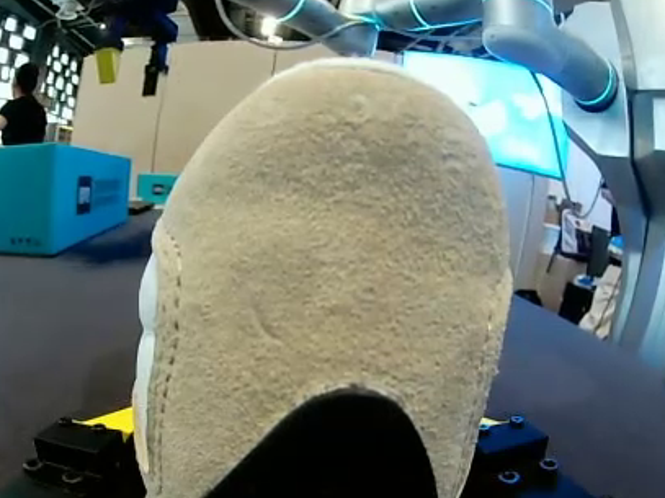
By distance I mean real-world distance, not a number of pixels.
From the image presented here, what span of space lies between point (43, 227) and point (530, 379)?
0.51 meters

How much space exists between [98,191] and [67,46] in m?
6.63

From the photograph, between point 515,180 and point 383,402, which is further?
point 515,180

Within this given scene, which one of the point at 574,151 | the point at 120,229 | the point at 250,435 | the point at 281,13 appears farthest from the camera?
the point at 574,151

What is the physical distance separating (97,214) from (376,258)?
0.56m

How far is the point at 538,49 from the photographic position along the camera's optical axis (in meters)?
0.39

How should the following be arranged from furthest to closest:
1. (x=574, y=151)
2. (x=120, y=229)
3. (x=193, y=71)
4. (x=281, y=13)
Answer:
1. (x=574, y=151)
2. (x=193, y=71)
3. (x=281, y=13)
4. (x=120, y=229)

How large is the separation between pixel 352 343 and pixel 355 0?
824mm

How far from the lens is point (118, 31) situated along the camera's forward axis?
10.12 inches

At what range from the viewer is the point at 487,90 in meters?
1.72

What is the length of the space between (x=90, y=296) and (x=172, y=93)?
233.1cm

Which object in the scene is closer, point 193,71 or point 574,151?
point 193,71

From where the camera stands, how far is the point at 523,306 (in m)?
0.41

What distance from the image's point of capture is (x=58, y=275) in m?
0.27

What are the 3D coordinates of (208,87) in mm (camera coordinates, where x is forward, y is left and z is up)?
(2081, 817, 1128)

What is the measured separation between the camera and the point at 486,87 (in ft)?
5.65

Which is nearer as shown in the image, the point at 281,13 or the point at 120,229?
the point at 120,229

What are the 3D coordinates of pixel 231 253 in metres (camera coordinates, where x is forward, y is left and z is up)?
(0.053, 0.016, -0.001)

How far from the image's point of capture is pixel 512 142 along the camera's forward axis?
1.70 metres

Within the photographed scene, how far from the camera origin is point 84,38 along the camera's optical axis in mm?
4136

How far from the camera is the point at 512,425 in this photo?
81 mm

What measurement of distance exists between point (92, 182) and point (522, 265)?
9.839 ft

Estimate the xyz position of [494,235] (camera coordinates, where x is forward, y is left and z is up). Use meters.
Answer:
(0.062, -0.031, 0.003)
